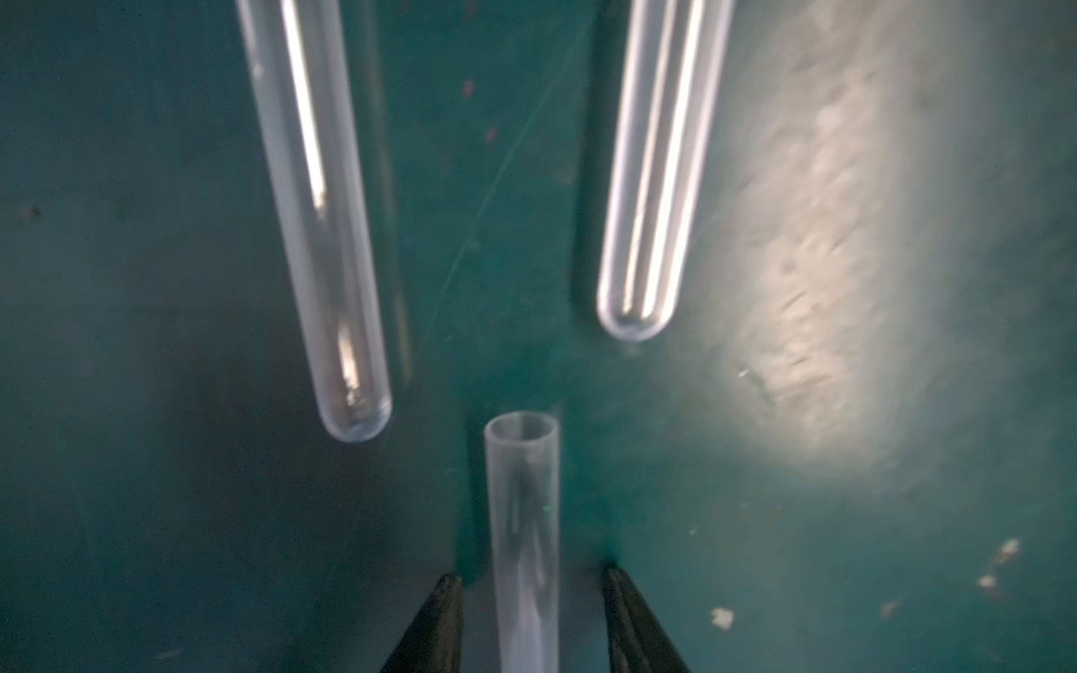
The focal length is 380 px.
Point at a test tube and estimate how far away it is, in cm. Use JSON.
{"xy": [293, 38], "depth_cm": 6.5}
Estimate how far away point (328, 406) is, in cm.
8.3
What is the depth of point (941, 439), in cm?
7.7
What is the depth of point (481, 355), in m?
0.08
